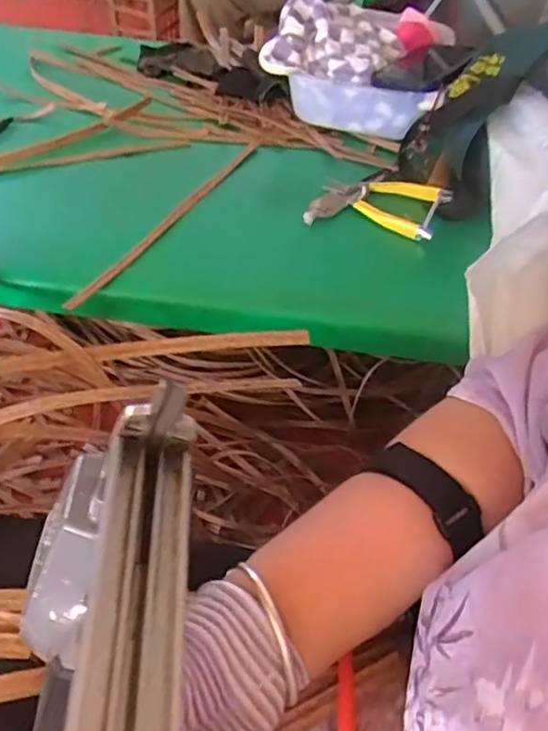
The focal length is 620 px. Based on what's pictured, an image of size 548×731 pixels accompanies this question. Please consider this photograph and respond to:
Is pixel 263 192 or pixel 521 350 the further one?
pixel 263 192

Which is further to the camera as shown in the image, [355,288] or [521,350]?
[355,288]

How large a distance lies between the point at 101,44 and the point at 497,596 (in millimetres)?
929

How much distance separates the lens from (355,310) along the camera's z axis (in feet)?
1.859

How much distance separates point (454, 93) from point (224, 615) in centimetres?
55.8

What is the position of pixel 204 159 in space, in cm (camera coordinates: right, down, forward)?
(-8.3, -24.6, 74.2)

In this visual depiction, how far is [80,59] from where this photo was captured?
0.876 metres

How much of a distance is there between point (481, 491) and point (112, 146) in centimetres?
58.0

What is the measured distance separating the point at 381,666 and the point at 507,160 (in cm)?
46.5

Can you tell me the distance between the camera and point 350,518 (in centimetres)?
30.9

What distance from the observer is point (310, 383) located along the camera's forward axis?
102.8 cm

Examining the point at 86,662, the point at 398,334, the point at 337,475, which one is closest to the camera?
the point at 86,662

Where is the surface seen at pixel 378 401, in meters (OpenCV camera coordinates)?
(0.173, 0.059, 1.018)

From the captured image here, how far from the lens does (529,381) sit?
1.077 ft

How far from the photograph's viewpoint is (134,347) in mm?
487

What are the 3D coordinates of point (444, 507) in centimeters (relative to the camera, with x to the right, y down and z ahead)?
(8.9, 7.4, 31.9)

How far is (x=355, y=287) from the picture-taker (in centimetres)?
59.1

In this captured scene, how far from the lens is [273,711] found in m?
0.273

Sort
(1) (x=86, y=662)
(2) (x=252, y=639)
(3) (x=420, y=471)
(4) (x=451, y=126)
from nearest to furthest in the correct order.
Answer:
(1) (x=86, y=662) < (2) (x=252, y=639) < (3) (x=420, y=471) < (4) (x=451, y=126)

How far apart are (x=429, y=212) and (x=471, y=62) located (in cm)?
17.7

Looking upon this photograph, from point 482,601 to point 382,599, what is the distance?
80mm

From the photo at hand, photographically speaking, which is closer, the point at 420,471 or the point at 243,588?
the point at 243,588

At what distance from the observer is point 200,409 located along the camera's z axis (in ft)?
3.407
